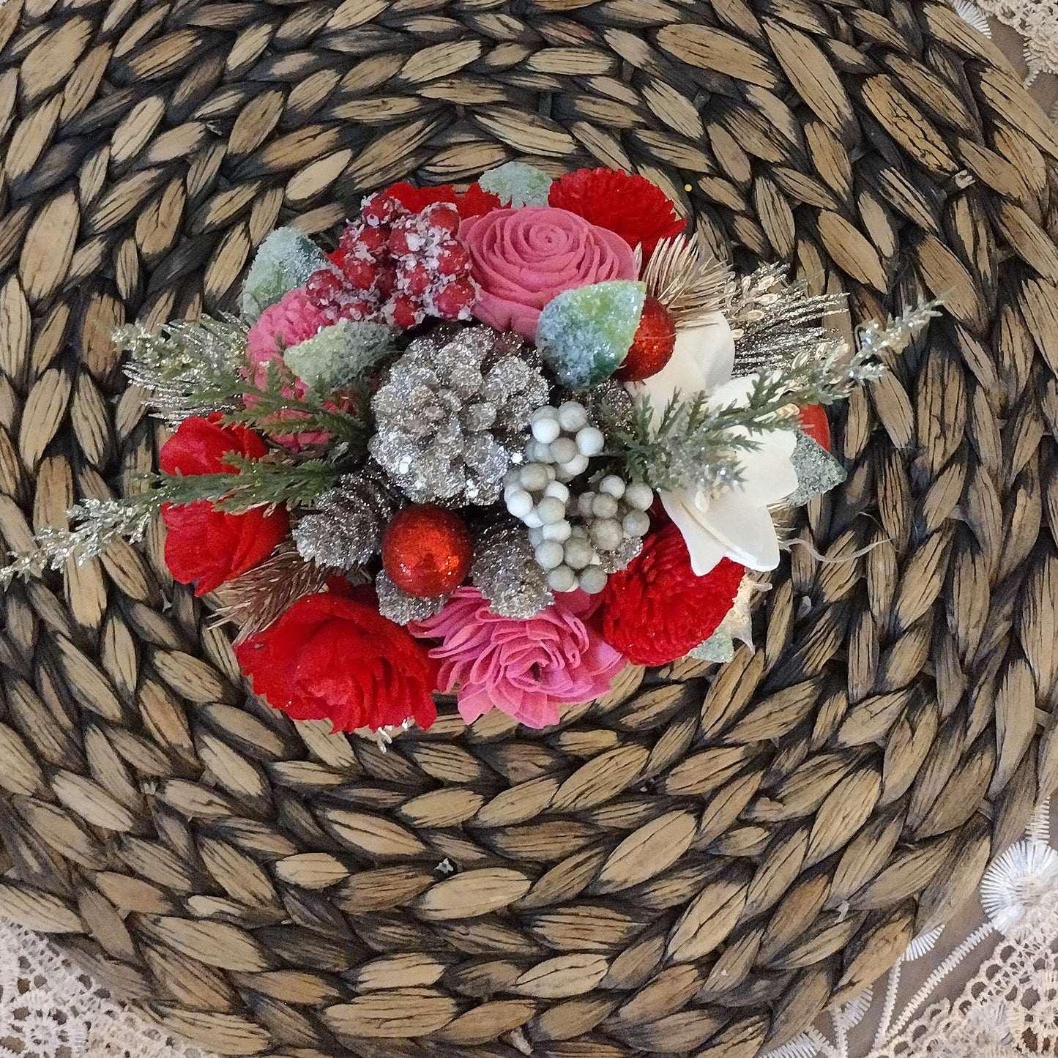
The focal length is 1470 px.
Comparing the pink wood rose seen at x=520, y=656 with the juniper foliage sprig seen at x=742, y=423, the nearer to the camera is the juniper foliage sprig.
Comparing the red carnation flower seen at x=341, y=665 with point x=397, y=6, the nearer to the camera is the red carnation flower seen at x=341, y=665.
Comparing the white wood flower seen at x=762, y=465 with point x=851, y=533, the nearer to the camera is the white wood flower seen at x=762, y=465.
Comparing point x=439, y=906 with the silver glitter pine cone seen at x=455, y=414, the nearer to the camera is the silver glitter pine cone seen at x=455, y=414.
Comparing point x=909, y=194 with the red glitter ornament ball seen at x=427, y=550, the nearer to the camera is the red glitter ornament ball seen at x=427, y=550.
